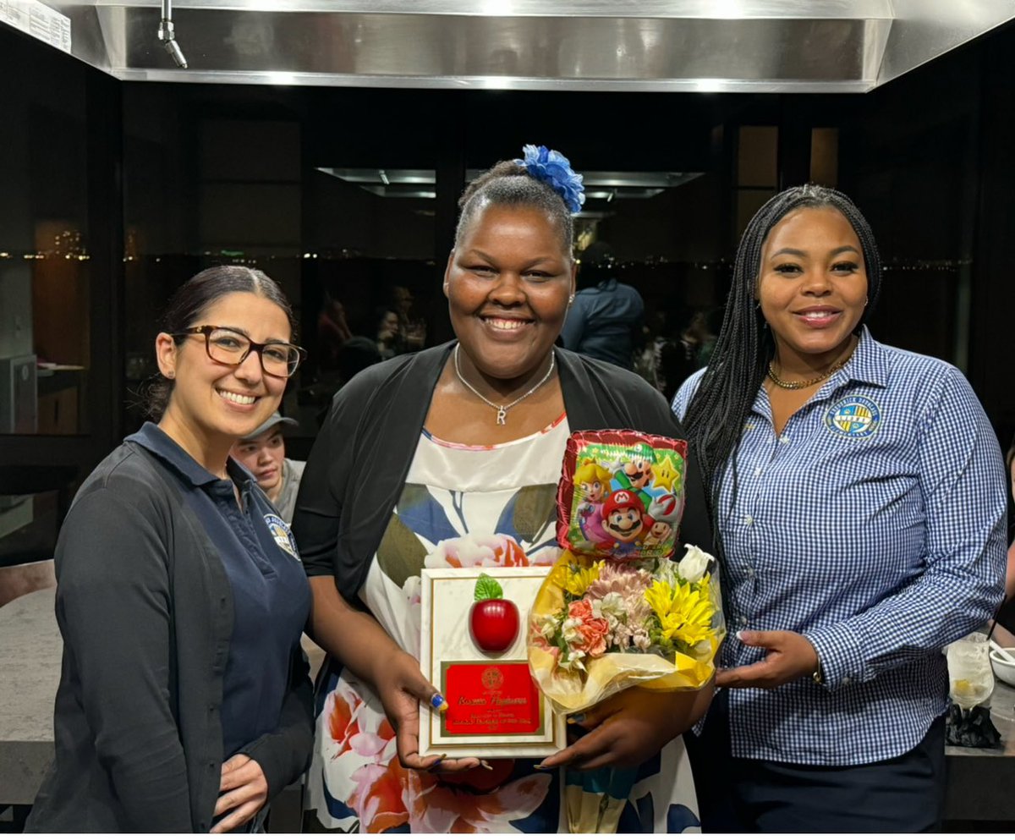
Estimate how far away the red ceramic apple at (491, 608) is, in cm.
165.7
